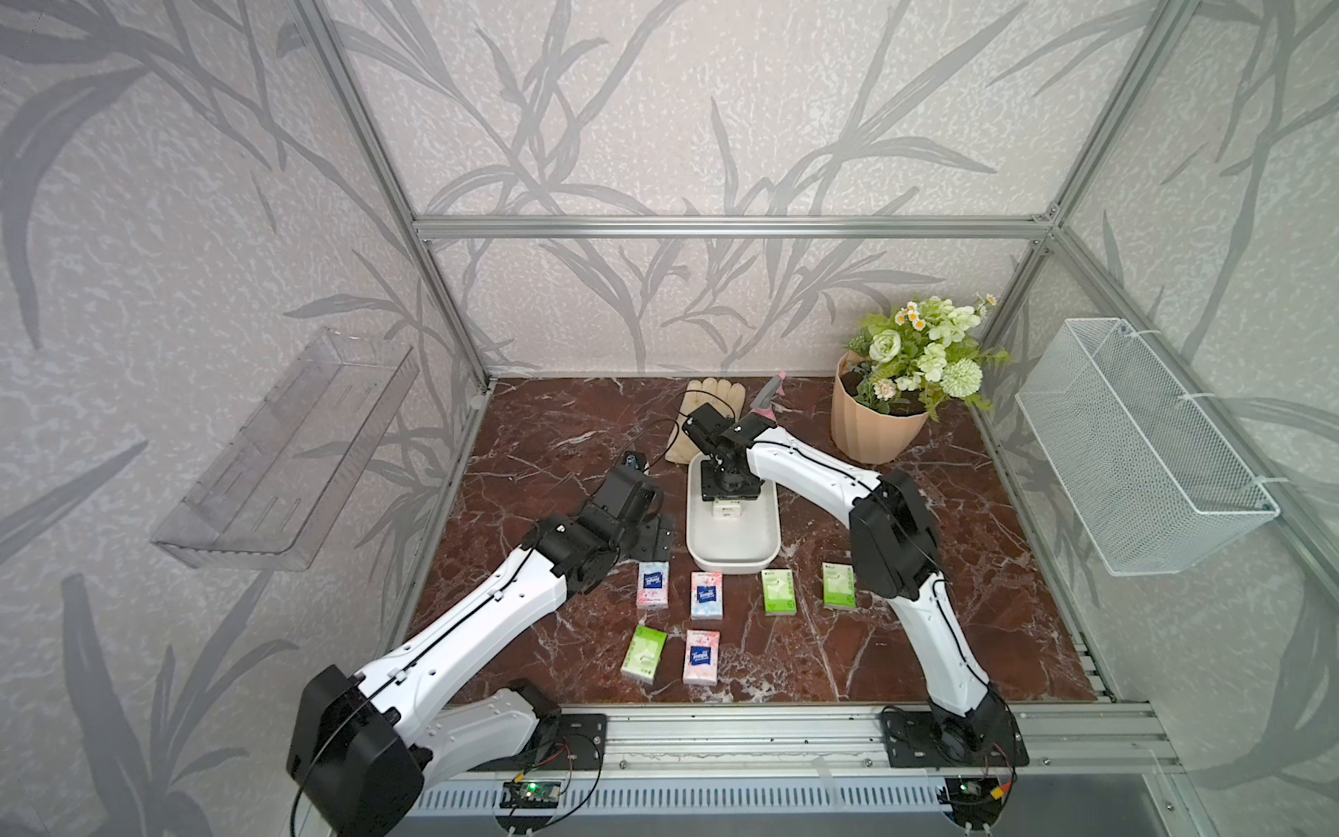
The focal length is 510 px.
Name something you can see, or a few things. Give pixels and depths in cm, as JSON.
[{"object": "white wire mesh basket", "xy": [1151, 476], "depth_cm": 63.2}, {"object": "terracotta pot with flowers", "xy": [904, 365], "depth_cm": 87.5}]
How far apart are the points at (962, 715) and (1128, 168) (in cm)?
86.7
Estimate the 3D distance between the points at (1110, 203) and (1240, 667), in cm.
70.3
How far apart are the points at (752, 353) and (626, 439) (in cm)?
36.4
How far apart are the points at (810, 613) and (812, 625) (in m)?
0.020
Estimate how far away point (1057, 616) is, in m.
0.873
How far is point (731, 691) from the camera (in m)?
0.796
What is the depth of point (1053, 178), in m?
0.911
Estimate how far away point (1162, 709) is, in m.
0.762
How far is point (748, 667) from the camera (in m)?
0.818
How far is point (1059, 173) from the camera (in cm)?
90.6
